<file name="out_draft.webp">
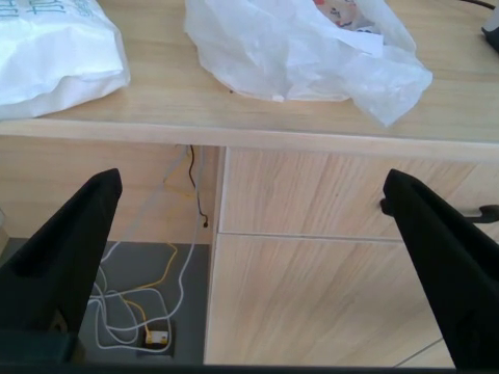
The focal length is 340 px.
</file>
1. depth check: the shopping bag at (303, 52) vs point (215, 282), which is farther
point (215, 282)
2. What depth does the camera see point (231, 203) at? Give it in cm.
around 35.4 cm
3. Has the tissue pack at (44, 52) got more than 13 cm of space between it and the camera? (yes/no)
yes
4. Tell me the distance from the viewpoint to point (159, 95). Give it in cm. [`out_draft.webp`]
around 30.2 cm
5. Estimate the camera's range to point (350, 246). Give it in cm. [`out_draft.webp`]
around 41.3 cm
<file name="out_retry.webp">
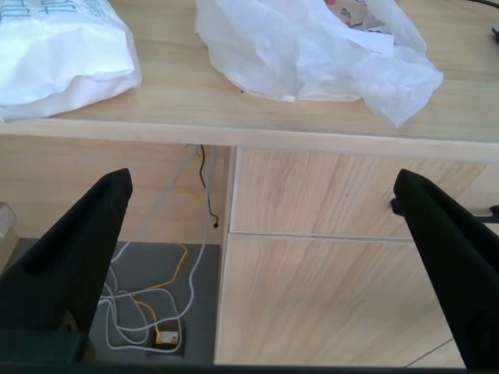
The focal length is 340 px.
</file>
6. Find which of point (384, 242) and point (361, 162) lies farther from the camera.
point (384, 242)
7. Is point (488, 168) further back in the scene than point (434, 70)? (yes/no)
yes
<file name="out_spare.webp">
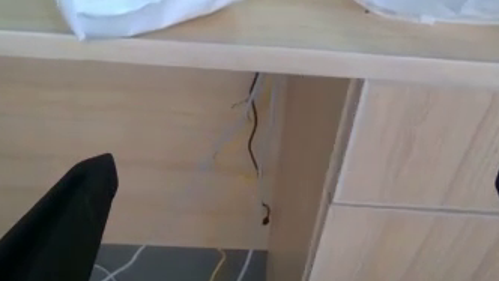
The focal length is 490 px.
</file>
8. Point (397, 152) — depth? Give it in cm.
around 38.0 cm
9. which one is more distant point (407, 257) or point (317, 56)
point (407, 257)
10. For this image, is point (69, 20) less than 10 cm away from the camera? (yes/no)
no
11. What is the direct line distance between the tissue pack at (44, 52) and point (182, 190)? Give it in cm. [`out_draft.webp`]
around 82.3 cm
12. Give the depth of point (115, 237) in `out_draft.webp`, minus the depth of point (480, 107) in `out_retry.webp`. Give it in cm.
92.7 cm
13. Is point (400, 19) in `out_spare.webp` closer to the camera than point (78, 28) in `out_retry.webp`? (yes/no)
no
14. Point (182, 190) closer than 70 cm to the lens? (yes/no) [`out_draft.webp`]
no
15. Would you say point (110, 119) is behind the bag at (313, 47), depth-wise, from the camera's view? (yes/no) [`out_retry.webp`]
yes
